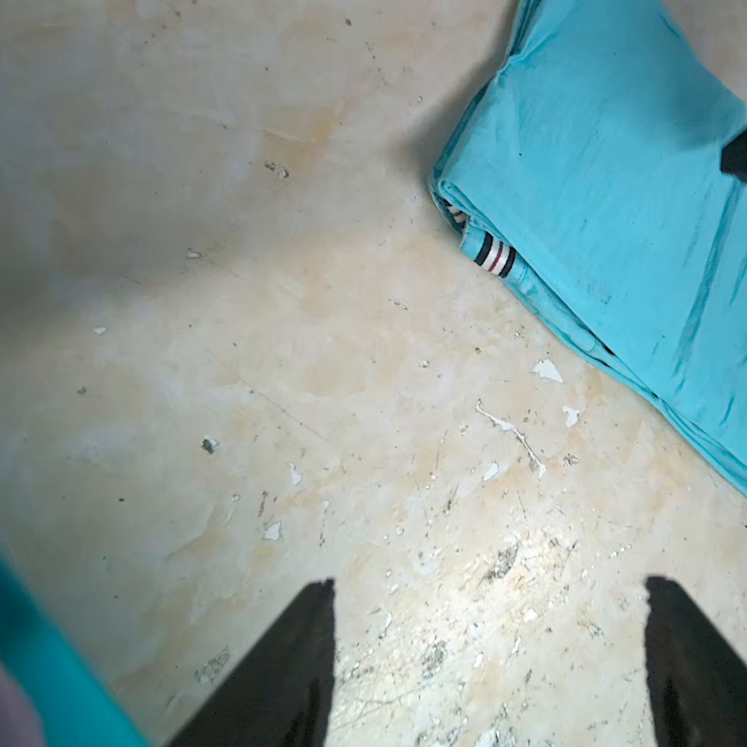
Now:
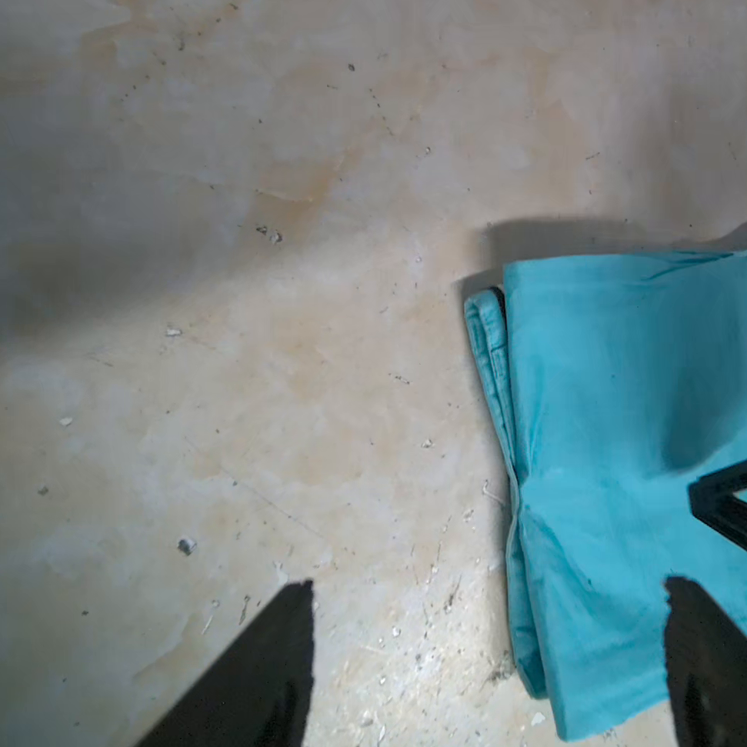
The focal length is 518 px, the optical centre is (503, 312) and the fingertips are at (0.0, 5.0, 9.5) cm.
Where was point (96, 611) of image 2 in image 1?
[131, 499]
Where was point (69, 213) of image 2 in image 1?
[97, 145]
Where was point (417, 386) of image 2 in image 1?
[414, 312]
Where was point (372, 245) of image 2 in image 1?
[371, 183]
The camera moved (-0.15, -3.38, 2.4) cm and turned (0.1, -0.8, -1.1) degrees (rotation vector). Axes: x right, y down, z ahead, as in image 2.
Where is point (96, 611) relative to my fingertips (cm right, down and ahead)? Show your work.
In image 1: (131, 499)
Lens distortion: small
Without the rotation = (131, 499) rotated by (-0.1, 0.8, 1.1) degrees = (138, 491)
Disparity in y = 491 - 611 = -120 px
Pixels from centre = 491 - 312 = 179 px
Depth = (focal length * move down - pixels from centre * move ahead) / disparity = (518 * (-3.38) - 179 * 2.4) / (-120) = (-1750.84 - 429.6) / (-120) = -2180.44 / (-120) = 18.2 cm
Right of the camera: about -14.3 cm
Down from the camera: about 9.9 cm
From the fingertips = (right, down, depth) - fingertips = (-14.3, 9.9, 18.2) - (0.0, 5.0, 9.5) = (-14.3, 4.9, 8.7) cm
Between the fingers? no
